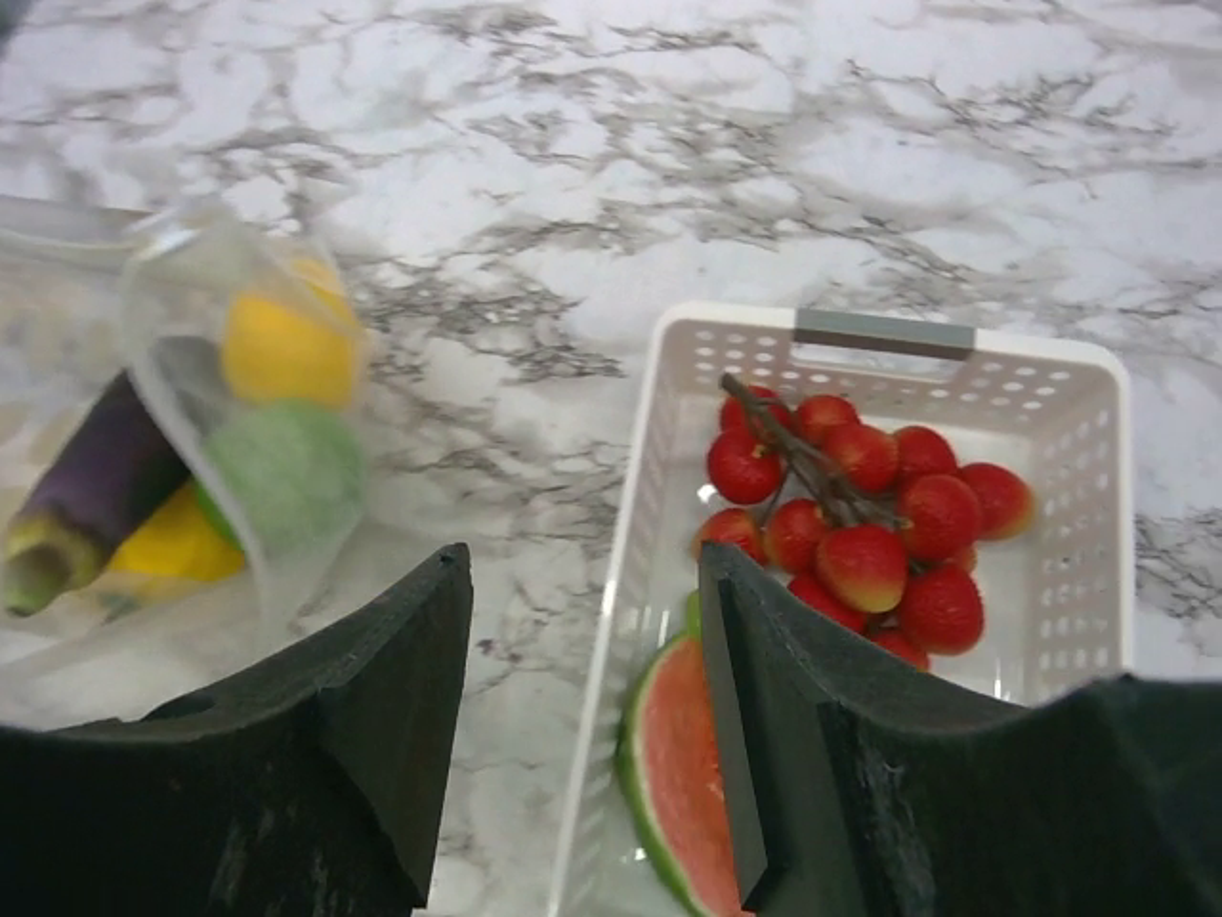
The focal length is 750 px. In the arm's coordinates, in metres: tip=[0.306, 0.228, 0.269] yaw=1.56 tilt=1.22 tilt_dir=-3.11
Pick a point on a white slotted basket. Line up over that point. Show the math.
White slotted basket: at (1033, 405)
Spot straight below the gripper: (663, 662)
Error right in the picture ≈ 0.187 m
Error up in the picture ≈ 0.117 m
Picture right, in the arm's axes = (cos(yaw), sin(yaw)) = (cos(1.56), sin(1.56)) = (0.011, 1.000)
Picture up, in the arm's axes = (-sin(yaw), cos(yaw)) = (-1.000, 0.011)
Move = error right · picture right + error up · picture up = 0.187 · (0.011, 1.000) + 0.117 · (-1.000, 0.011) = (-0.115, 0.188) m
New position = tip + move = (0.306, 0.228) + (-0.115, 0.188) = (0.191, 0.416) m
Distance to move = √((-0.115)² + 0.188²) = 0.220 m
Already lined up (within 0.02 m)? 0.220 ≥ 0.02, so no
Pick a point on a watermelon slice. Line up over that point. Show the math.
Watermelon slice: at (669, 768)
Spot straight below the gripper: (663, 662)
Error right in the picture ≈ 0.002 m
Error up in the picture ≈ -0.047 m
Picture right, in the arm's axes = (cos(yaw), sin(yaw)) = (cos(1.56), sin(1.56)) = (0.011, 1.000)
Picture up, in the arm's axes = (-sin(yaw), cos(yaw)) = (-1.000, 0.011)
Move = error right · picture right + error up · picture up = 0.002 · (0.011, 1.000) + (-0.047) · (-1.000, 0.011) = (0.047, 0.001) m
New position = tip + move = (0.306, 0.228) + (0.047, 0.001) = (0.353, 0.229) m
Distance to move = √(0.047² + 0.001²) = 0.047 m
Already lined up (within 0.02 m)? 0.047 ≥ 0.02, so no
